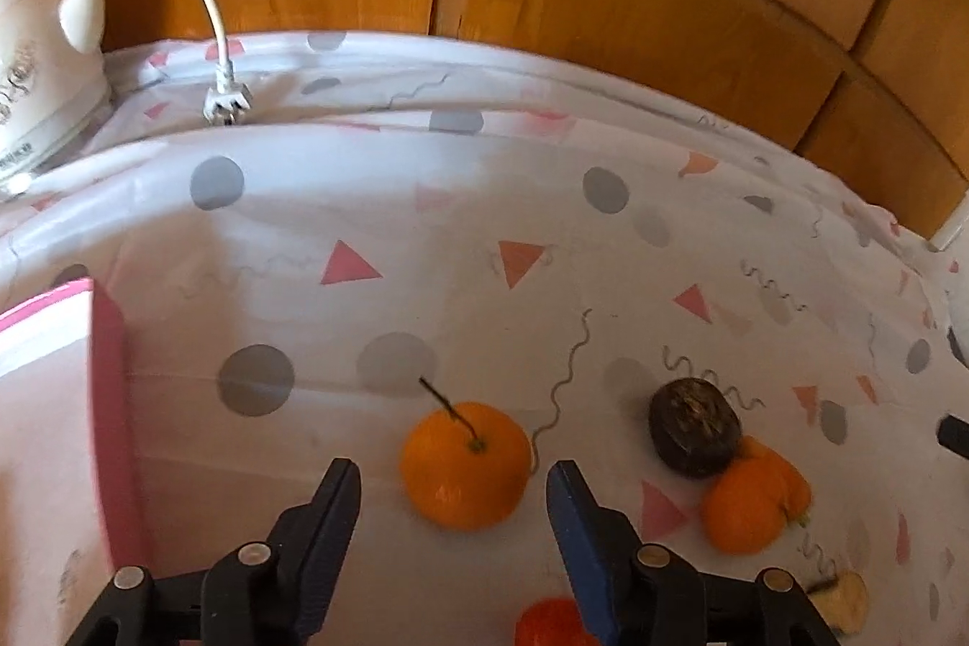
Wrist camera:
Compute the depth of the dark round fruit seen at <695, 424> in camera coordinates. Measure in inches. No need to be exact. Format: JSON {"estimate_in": 6}
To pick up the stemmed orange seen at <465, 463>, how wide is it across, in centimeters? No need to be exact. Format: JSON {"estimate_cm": 4}
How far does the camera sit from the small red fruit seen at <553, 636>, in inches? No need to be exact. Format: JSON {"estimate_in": 4}
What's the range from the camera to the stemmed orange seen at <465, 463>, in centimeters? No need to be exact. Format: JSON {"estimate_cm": 12}
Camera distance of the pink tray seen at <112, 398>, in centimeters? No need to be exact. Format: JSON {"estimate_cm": 13}
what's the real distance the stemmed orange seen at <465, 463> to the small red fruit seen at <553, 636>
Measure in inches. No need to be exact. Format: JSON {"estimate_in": 2}
